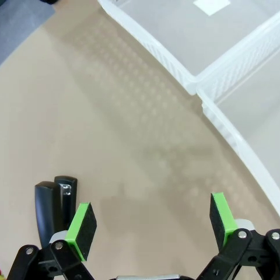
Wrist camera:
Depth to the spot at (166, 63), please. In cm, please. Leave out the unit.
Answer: 22.8
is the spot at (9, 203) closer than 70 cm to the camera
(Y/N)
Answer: Y
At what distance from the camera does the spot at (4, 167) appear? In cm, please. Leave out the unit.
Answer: 29.9
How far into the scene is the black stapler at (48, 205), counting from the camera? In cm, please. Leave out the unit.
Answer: 21.6
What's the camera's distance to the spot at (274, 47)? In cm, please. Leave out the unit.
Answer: 23.0
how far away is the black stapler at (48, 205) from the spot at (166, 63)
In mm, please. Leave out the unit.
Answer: 209
